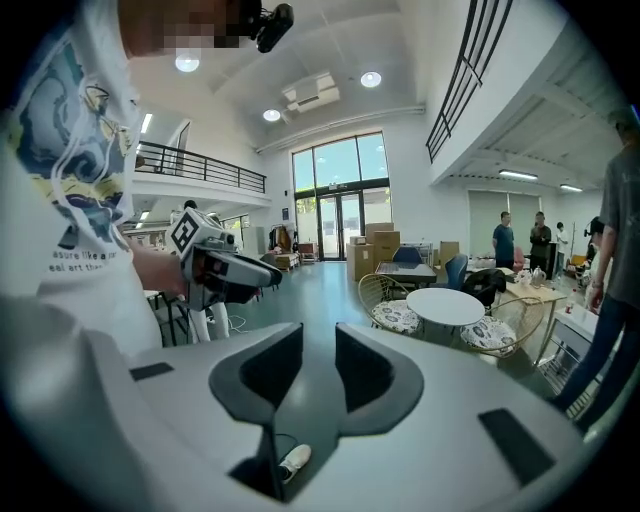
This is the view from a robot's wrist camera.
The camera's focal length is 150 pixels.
What distance is the spot at (354, 144) from the camera at? Answer: About 4.64 meters.
How much farther from the viewer is the spot at (292, 241) than the spot at (418, 229)? Answer: Approximately 1.54 meters.
Find the distance between the spot at (343, 213) and the camera. Answer: The camera is 5.19 meters from the spot at (343, 213).
How far is the spot at (440, 186) from me, looking through this camera? Answer: Estimated at 3.57 meters.
Check which of the spot at (319, 139) and the spot at (204, 138) is farther from the camera. Answer: The spot at (319, 139) is deeper.
Please estimate how far the spot at (343, 213) lies from the spot at (292, 241). Answer: Looks like 2.12 meters.
Distance of the spot at (354, 144) relative to the spot at (319, 139)? Answer: 1.29 meters
